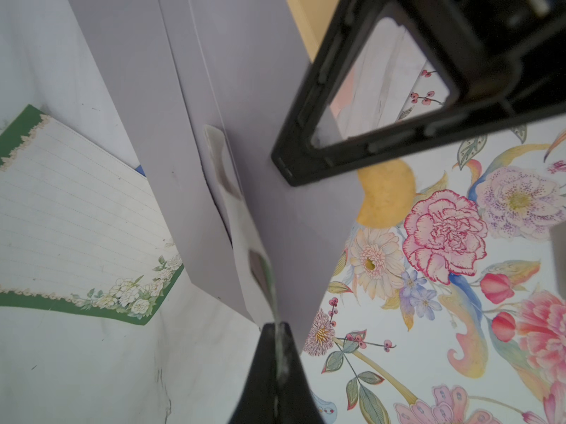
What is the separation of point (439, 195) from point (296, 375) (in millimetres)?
510

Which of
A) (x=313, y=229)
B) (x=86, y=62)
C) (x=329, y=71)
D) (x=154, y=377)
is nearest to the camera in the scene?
(x=329, y=71)

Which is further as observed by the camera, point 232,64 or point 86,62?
point 86,62

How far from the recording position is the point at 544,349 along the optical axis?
13.77 inches

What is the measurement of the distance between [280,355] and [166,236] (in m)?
0.194

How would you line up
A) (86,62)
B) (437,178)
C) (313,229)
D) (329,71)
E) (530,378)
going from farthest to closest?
1. (437,178)
2. (530,378)
3. (86,62)
4. (313,229)
5. (329,71)

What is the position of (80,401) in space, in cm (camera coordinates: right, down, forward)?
(-20.2, 17.7, 23.6)

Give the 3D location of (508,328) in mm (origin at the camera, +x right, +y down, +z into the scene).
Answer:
(338, 163, 375)

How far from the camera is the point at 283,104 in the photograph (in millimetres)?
82

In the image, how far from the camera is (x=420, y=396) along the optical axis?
0.408m

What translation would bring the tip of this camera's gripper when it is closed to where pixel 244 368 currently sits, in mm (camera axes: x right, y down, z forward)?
(-68, 214, 336)

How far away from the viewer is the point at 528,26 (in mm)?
46

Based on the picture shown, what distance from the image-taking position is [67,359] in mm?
212

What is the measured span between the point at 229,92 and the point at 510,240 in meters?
0.507

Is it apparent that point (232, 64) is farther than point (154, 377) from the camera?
No

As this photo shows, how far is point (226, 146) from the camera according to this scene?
4.12 inches

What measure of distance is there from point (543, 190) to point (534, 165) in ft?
0.145

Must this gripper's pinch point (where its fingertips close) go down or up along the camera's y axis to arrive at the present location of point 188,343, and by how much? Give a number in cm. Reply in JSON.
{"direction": "down", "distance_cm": 11.3}

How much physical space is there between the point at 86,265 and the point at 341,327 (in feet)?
1.483

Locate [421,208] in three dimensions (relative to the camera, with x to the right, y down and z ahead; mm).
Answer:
(275, -8, 484)

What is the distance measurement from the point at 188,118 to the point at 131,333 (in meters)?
0.237

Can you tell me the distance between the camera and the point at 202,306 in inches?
11.99

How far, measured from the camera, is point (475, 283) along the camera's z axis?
1.348 feet

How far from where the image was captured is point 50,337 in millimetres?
195

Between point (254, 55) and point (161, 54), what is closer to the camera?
point (254, 55)

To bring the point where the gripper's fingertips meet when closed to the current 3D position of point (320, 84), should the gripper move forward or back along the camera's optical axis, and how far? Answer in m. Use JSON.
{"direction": "back", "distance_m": 0.025}

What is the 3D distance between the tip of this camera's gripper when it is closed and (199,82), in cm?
10.6
